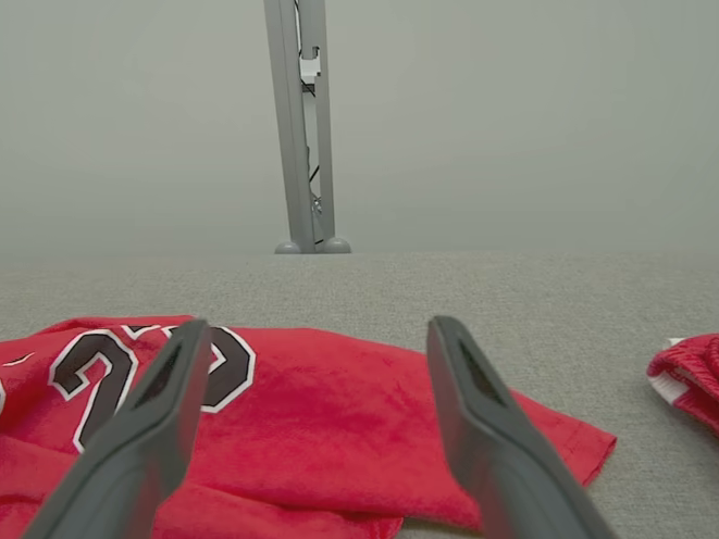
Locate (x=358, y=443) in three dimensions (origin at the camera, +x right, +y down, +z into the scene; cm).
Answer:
(-0.1, 8.2, 25.1)

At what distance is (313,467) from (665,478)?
166 mm

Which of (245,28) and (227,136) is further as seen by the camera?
(227,136)

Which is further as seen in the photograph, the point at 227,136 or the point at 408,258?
the point at 227,136

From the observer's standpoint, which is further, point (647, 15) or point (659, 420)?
point (647, 15)

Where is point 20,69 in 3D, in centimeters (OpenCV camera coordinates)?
(-44.1, -26.2, 66.3)

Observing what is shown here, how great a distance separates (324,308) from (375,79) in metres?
0.400

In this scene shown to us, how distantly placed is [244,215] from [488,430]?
0.721 m

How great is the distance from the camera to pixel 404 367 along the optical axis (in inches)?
11.09

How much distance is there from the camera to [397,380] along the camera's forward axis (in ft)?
0.897

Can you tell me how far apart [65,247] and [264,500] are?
70.7cm

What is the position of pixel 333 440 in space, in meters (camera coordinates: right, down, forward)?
(-0.013, 0.081, 0.251)

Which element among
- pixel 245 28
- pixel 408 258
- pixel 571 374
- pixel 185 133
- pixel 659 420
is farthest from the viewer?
pixel 185 133

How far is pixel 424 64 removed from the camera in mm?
677

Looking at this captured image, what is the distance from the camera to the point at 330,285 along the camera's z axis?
424 millimetres

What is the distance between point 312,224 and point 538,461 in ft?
2.373

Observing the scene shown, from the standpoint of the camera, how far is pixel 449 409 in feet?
0.293

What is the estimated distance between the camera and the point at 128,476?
0.067 metres

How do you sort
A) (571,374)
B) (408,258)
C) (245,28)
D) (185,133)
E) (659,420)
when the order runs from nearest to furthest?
(659,420) < (571,374) < (408,258) < (245,28) < (185,133)

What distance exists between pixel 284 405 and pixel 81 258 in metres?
0.675

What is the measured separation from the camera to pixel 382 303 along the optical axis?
0.397m

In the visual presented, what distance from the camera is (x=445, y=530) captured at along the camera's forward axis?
0.233 metres

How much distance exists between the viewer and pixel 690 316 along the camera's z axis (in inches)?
15.18
